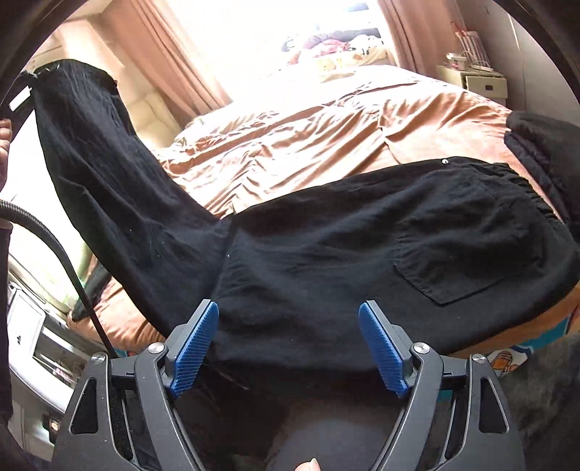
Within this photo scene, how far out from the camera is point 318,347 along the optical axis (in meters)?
0.182

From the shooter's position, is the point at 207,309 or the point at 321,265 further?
the point at 321,265

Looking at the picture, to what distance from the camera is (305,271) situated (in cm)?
24.1

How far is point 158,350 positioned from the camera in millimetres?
69

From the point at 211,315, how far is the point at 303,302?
0.392 ft

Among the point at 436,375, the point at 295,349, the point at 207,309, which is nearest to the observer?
the point at 436,375

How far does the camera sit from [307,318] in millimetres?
201

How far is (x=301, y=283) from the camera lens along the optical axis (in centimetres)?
23.2

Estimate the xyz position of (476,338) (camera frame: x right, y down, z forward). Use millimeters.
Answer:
(158, 77, 133)

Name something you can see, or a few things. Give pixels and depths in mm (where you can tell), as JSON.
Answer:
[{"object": "black pants", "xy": [326, 246], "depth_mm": 253}, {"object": "black cable", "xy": [54, 249]}, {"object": "brown bedcover", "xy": [290, 137]}]

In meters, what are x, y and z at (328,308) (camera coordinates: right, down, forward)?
(0.036, 0.057, 0.205)

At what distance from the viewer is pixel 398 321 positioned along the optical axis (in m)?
0.174

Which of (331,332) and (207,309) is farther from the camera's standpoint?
(331,332)

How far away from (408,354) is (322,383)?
0.131 m

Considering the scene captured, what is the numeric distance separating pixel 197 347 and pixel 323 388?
13.7cm

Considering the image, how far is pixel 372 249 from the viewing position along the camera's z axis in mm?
234

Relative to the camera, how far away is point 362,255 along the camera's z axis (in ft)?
0.766
